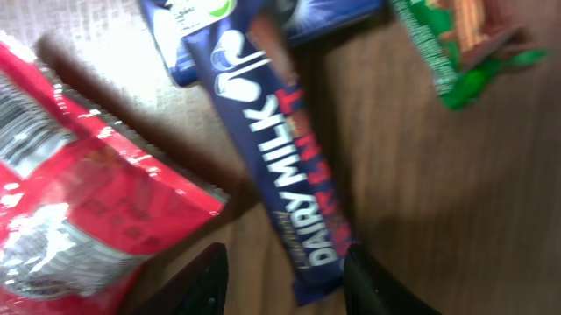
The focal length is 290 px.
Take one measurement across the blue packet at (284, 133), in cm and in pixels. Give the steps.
Real size ≈ 2.6 cm
Opposite edges: (240, 153), (309, 123)
Apparent size = √((309 − 240)² + (153 − 123)²) = 75 px
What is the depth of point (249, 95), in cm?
8.9
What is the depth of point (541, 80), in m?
0.116
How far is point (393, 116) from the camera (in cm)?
12.2
